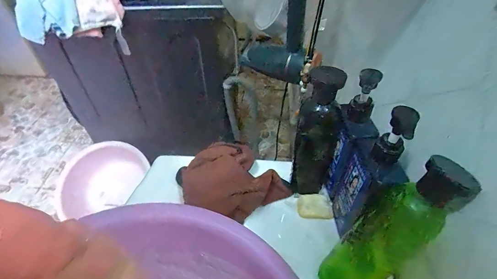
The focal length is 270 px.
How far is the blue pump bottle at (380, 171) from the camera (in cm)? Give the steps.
Endpoints: (413, 108), (340, 236)
Real size ≈ 16.8 cm
Size in pixels = √((413 − 340)² + (236 − 108)²) = 147 px
Distance from the camera = focal length × real size / size in pixels = 270 × 16.8 / 147 = 30.9 cm
